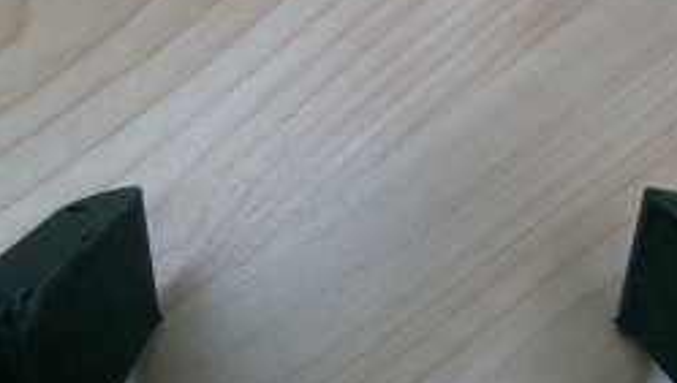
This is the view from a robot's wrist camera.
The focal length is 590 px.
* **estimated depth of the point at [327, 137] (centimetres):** 12
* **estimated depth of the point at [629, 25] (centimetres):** 14
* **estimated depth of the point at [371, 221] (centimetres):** 11
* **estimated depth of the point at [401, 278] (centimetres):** 11
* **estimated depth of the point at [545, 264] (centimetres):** 11
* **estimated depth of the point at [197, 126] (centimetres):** 12
